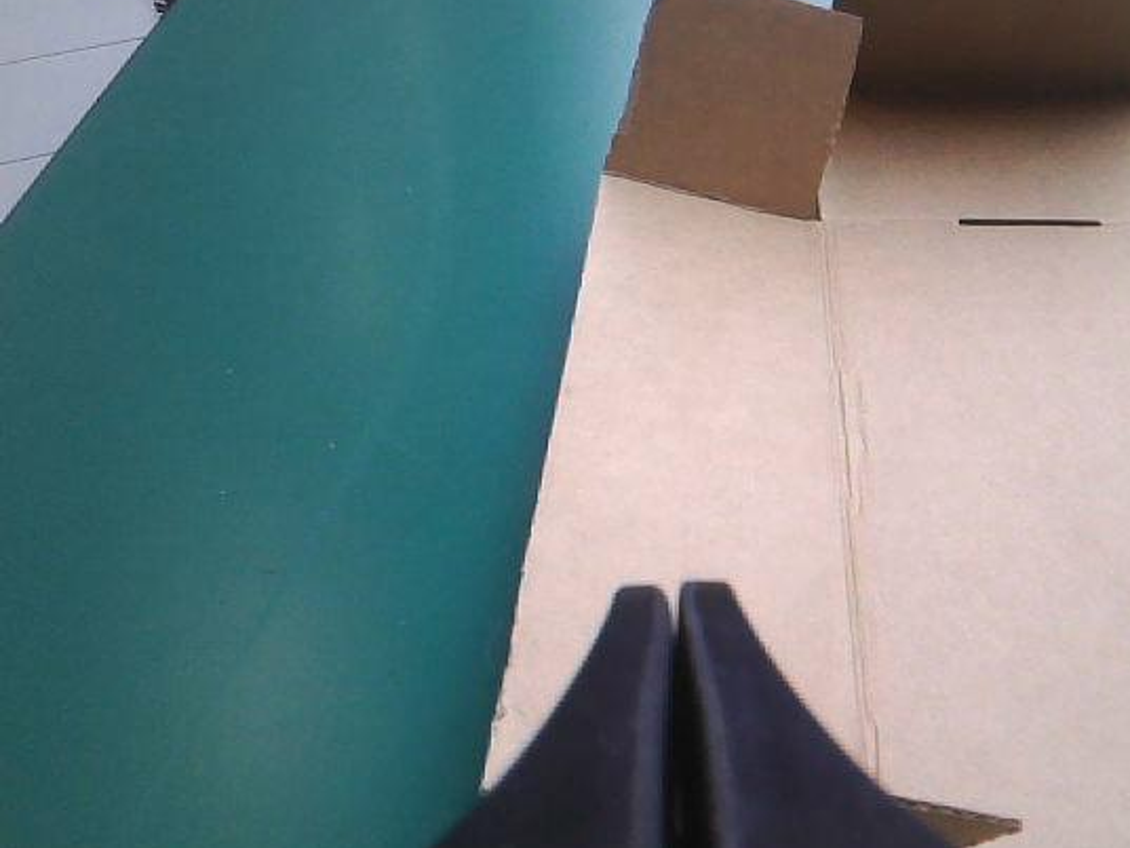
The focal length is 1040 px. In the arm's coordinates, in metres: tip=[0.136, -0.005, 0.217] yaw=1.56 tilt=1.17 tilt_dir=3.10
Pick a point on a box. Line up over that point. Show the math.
Box: pixel (943, 363)
Where the gripper would land: below the image
Offset right in the image: about 0.112 m
Offset up in the image: about 0.217 m
Image right, in the arm's axes = (cos(yaw), sin(yaw)) = (cos(1.56), sin(1.56)) = (0.011, 1.000)
Image up, in the arm's axes = (-sin(yaw), cos(yaw)) = (-1.000, 0.011)
Move = offset right * image right + offset up * image up = 0.112 * (0.011, 1.000) + 0.217 * (-1.000, 0.011) = (-0.216, 0.114) m
Target = tip + move = (0.136, -0.005) + (-0.216, 0.114) = (-0.080, 0.109) m
Distance to move = sqrt((-0.216)^2 + 0.114^2) = 0.244 m
Lined up before the move (within 0.02 m)? 0.244 >= 0.02, so no
